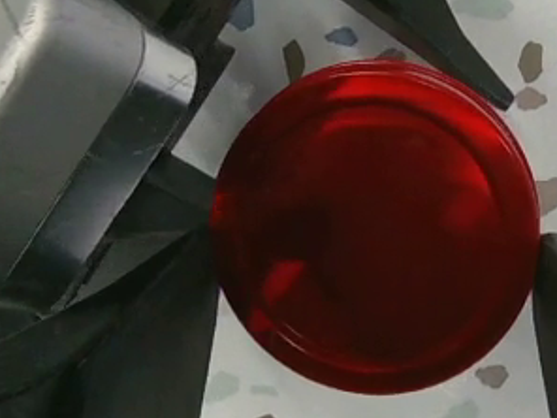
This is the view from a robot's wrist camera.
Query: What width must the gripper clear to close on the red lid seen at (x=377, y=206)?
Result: 6.1 cm.
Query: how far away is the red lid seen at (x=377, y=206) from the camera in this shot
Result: 13.7 cm.
